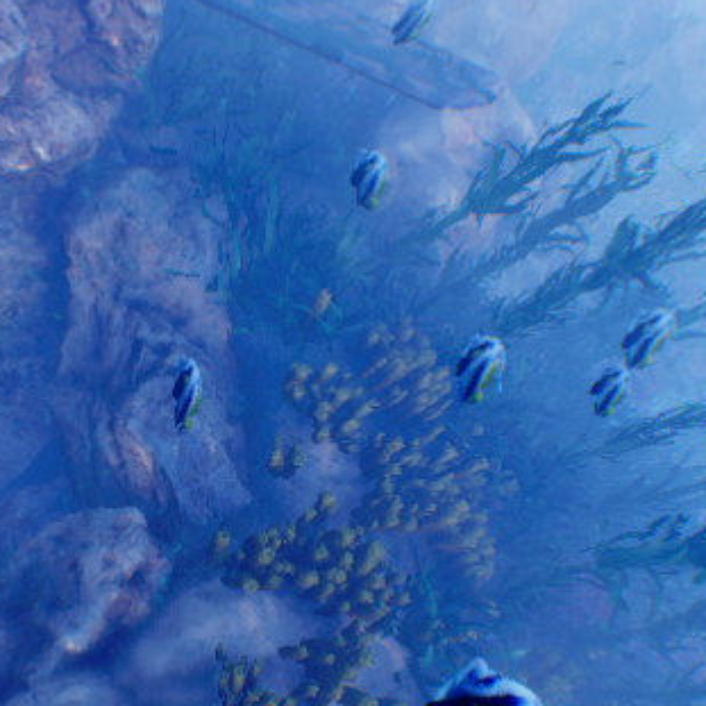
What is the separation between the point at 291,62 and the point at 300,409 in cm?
608

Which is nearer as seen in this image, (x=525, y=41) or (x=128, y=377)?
(x=128, y=377)

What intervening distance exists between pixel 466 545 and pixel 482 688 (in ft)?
19.9

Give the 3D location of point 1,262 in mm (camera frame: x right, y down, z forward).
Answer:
(-4551, -1164, 8933)

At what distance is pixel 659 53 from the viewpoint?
68.9 ft

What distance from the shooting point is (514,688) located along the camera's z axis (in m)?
3.17

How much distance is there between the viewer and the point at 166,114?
10.1 m

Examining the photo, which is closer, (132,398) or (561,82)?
(132,398)

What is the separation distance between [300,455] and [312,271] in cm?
300

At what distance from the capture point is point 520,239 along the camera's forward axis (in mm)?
11089

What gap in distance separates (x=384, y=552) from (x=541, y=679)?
2674 millimetres

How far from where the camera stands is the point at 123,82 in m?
9.47

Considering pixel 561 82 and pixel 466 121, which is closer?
pixel 466 121

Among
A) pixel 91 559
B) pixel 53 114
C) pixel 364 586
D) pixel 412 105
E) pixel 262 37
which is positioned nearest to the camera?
pixel 91 559

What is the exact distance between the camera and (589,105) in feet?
29.2

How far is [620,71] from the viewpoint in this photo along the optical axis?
21338 millimetres

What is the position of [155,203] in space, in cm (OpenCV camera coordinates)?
(-252, -183, 911)

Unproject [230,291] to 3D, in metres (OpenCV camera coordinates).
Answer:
(-1.65, -0.75, 9.49)

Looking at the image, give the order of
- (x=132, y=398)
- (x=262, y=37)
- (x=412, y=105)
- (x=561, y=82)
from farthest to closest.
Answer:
(x=561, y=82) → (x=412, y=105) → (x=262, y=37) → (x=132, y=398)

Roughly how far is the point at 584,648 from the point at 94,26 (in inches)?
401

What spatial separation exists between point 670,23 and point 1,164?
18.1 metres

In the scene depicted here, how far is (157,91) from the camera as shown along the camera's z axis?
10077mm

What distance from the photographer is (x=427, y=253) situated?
12731 mm
